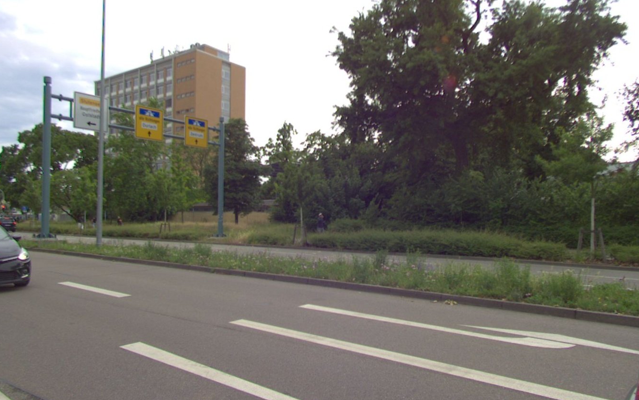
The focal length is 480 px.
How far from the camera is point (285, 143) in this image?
50924 millimetres

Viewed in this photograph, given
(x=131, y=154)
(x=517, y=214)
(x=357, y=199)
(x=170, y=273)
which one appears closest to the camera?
(x=170, y=273)

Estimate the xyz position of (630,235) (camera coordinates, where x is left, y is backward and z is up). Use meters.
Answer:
(-13.43, -20.65, -1.49)

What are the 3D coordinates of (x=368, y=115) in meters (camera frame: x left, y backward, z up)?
(-3.22, -31.10, 5.36)

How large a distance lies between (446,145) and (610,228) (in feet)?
49.5

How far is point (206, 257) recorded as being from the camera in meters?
13.7

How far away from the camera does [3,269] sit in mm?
9460

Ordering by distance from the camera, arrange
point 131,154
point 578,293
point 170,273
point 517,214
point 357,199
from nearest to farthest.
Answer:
point 578,293 < point 170,273 < point 517,214 < point 357,199 < point 131,154

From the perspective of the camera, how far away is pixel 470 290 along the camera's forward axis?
25.5 feet

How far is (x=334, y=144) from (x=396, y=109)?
16.8 m

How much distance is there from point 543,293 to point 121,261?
40.4 feet

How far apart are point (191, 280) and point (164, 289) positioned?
1280 millimetres

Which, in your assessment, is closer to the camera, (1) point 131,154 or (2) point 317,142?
(2) point 317,142

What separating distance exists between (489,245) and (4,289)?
1563 cm

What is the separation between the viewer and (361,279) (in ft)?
30.1

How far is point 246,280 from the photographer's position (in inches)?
419

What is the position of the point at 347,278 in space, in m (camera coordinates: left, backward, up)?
(-0.55, -9.46, -1.52)

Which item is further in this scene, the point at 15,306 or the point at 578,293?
the point at 15,306

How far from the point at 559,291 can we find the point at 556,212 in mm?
17905

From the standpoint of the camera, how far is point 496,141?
30338 millimetres

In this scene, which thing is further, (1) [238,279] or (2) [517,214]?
(2) [517,214]

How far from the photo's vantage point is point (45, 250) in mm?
19065

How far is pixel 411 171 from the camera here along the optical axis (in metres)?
32.0
